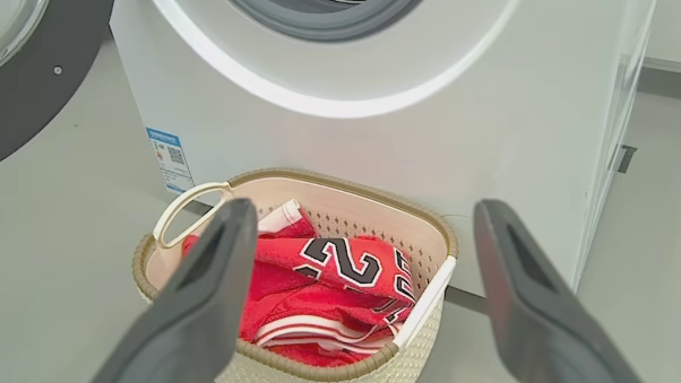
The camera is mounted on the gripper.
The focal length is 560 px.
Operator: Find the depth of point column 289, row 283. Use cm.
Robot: 58.9cm.
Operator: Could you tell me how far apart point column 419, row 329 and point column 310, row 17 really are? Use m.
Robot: 0.335m.
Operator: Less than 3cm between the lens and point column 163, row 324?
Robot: No.
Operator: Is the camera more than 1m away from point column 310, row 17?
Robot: No.
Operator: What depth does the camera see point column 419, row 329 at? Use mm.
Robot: 476mm.
